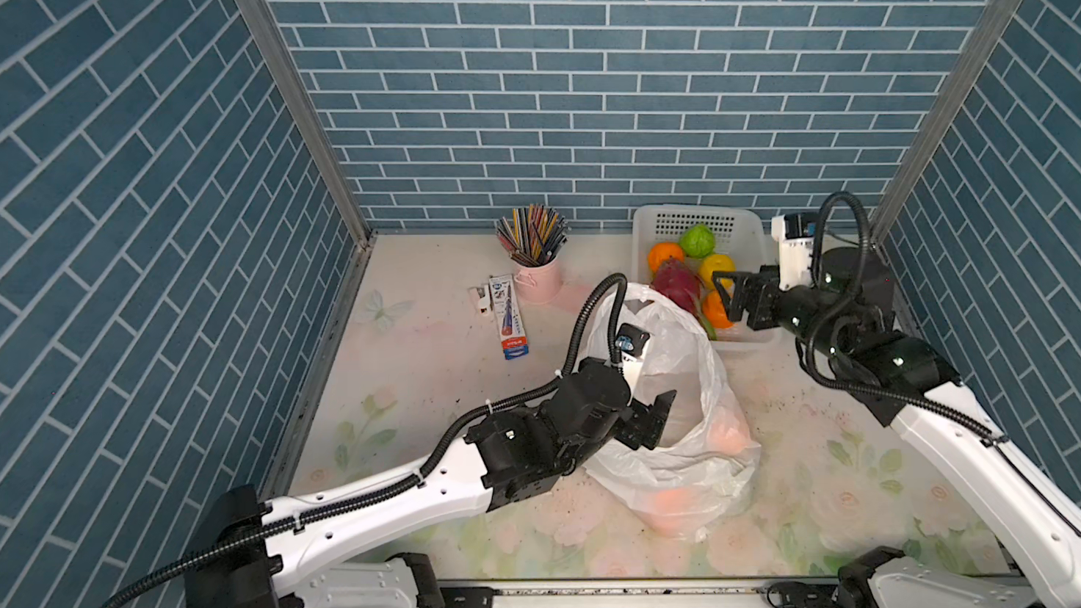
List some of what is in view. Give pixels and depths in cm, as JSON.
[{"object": "small white eraser box", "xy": [481, 302], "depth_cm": 108.4}, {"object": "toothpaste box", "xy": [507, 310], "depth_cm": 107.9}, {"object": "colored pencils bundle", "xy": [532, 235], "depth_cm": 105.5}, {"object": "pink pencil cup", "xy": [540, 284], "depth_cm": 105.0}]
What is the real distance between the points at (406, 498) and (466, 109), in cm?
76.7
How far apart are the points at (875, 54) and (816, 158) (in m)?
0.225
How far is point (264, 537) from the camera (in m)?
0.410
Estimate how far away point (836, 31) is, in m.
0.921
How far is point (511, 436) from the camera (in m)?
0.536
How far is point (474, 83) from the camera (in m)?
0.988
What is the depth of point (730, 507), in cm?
78.2
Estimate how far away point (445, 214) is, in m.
1.241
